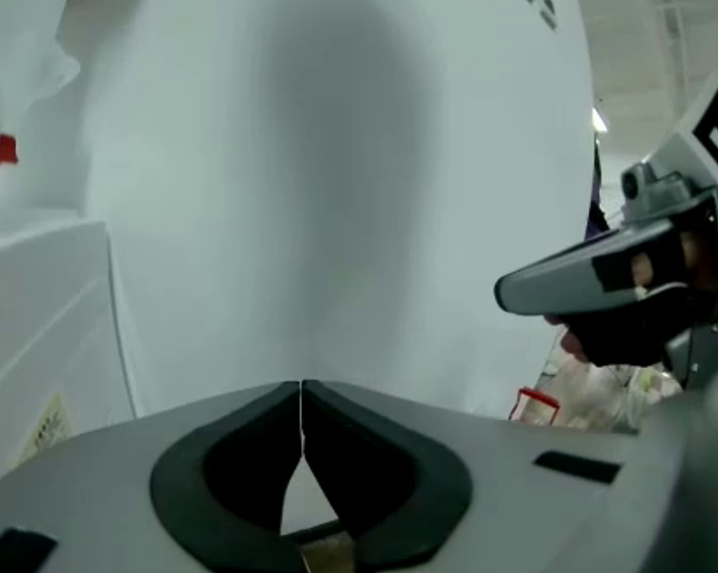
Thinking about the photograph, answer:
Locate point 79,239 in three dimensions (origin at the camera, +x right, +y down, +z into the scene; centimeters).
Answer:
(-20.0, -3.0, 12.2)

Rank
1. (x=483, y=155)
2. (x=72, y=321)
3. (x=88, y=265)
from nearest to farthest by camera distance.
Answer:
(x=72, y=321), (x=88, y=265), (x=483, y=155)

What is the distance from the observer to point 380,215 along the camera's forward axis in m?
0.309

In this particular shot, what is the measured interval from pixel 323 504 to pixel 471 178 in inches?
27.50

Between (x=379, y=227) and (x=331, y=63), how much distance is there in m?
0.191

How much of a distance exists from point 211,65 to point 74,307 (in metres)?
0.235

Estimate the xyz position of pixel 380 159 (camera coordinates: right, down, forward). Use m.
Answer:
(0.029, -0.145, 0.284)

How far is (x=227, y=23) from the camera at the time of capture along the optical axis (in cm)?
15.2

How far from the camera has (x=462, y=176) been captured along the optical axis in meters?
0.361

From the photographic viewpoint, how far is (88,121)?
122 millimetres

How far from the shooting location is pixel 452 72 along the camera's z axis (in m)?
0.296

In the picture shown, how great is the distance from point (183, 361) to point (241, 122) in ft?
0.844

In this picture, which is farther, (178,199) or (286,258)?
(286,258)

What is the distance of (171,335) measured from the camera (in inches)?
8.98

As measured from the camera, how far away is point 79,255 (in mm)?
124

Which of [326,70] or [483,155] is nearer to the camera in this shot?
[326,70]

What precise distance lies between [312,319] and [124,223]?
0.226 metres

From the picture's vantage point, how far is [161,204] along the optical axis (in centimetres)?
18.4

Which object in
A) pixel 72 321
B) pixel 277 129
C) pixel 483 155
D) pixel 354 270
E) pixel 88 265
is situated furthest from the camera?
pixel 483 155

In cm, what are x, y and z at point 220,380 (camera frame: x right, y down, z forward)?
(-15.9, 11.6, 27.6)

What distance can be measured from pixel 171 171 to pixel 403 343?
1.239 ft

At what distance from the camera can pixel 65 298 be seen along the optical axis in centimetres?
10.7
